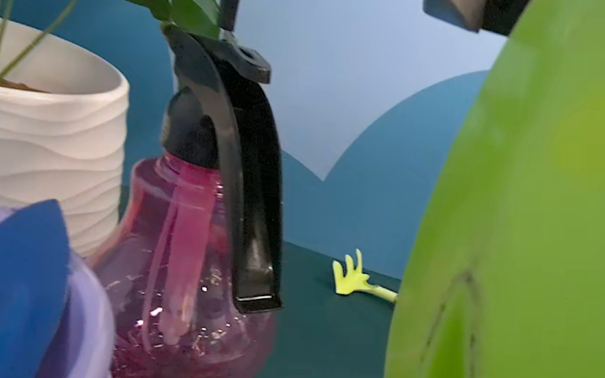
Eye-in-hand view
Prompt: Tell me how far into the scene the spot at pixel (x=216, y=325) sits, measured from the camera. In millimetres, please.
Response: It's 367 millimetres away.

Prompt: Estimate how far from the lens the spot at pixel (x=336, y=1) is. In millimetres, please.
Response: It's 602 millimetres away.

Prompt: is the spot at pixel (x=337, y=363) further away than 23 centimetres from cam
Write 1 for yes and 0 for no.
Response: 1

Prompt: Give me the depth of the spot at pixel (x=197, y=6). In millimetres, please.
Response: Approximately 507 millimetres.

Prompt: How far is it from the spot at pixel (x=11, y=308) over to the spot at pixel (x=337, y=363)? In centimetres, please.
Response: roughly 30.7 centimetres

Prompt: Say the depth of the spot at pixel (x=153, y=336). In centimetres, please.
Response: It's roughly 36.2 centimetres from the lens.

